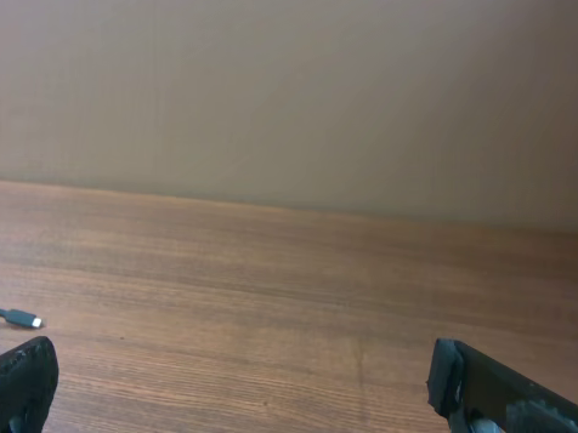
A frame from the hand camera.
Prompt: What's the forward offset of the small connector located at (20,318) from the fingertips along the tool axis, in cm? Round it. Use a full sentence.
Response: Counting only the direction the gripper points, the small connector located at (20,318) is ahead of the jaw tips by 21 cm.

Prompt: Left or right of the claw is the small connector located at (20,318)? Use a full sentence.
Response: To line up with the small connector located at (20,318), the gripper must shift left.

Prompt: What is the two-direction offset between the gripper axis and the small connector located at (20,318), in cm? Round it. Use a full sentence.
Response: The alignment correction needed for the small connector located at (20,318) in gripper coordinates is 21 cm to the left and 17 cm down.

